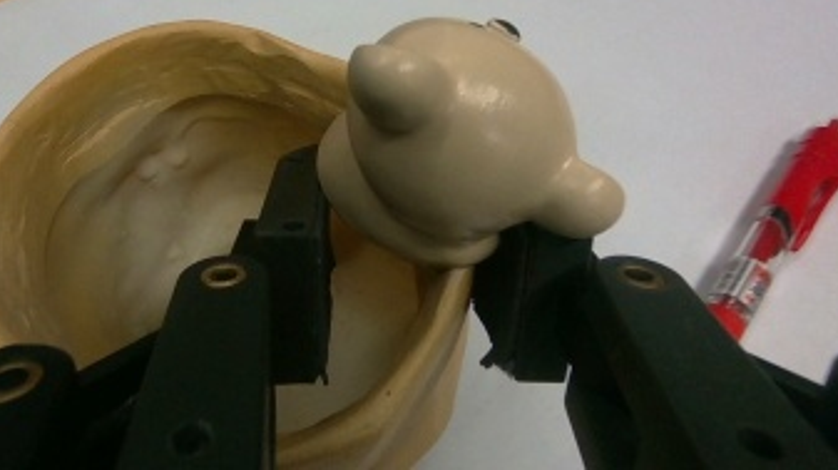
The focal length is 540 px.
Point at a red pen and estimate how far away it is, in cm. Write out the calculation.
Pixel: (821, 162)
Endpoints: (762, 212), (803, 239)
Size in the image = √((803 − 762)² + (239 − 212)²) = 49 px
Actual size ≈ 1.6 cm
Depth = focal length × actual size / size in the image = 540 × 1.6 / 49 = 17.6 cm
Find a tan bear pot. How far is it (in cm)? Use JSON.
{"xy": [222, 80], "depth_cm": 9.6}
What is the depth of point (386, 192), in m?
0.070
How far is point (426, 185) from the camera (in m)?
0.067
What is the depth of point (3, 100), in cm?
21.5
